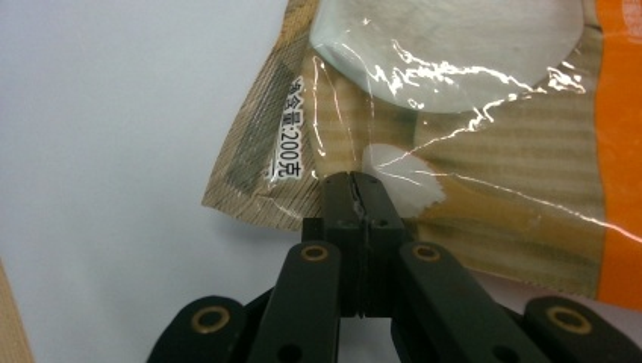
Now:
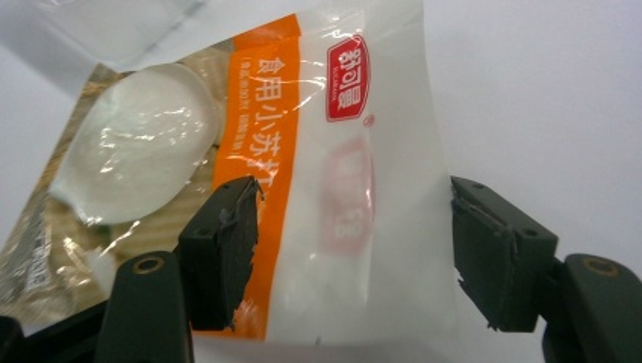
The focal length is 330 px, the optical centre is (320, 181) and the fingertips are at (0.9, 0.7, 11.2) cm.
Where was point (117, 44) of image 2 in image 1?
out of view
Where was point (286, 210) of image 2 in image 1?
out of view
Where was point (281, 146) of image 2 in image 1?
out of view
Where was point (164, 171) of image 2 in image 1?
[512, 48]
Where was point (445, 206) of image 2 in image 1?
out of view
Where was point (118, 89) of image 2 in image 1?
out of view
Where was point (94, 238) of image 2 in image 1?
[390, 127]
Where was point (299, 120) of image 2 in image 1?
out of view
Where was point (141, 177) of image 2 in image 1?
[474, 51]
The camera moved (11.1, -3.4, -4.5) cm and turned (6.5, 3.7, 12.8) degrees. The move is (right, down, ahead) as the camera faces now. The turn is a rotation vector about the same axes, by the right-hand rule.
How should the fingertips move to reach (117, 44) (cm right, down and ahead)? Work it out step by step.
Same point in image 1: out of view, so can't triangulate
Estimated depth ≈ 21.2 cm
Right of the camera ≈ -13.2 cm
Down from the camera ≈ -8.9 cm
From the fingertips = (right, down, depth) - fingertips = (-13.2, -8.9, 21.2) - (0.9, 0.7, 11.2) = (-14.1, -9.6, 10.0) cm
Would the fingertips close on that exact spot? no
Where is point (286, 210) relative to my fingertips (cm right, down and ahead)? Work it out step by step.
Same point in image 1: out of view, so can't triangulate
Estimated depth ≈ 12.4 cm
Right of the camera = (x - centre x) × depth / focal length = (286 - 320) × 12.4 / 330 = -1.3 cm
Down from the camera = (y - centre y) × depth / focal length = (210 - 181) × 12.4 / 330 = 1.1 cm
From the fingertips = (right, down, depth) - fingertips = (-1.3, 1.1, 12.4) - (0.9, 0.7, 11.2) = (-2.2, 0.4, 1.2) cm
Would the fingertips close on that exact spot? maybe
